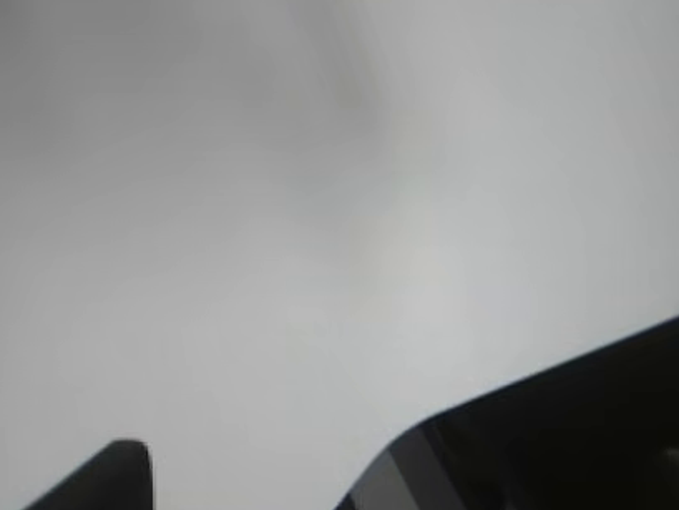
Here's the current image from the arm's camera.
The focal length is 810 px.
| pixel (x=274, y=500) depth from viewpoint | 223 mm |
| pixel (x=347, y=472) depth from viewpoint | 222 mm |
| pixel (x=361, y=456) depth from viewpoint | 221 mm |
| pixel (x=669, y=120) depth from viewpoint | 200 mm |
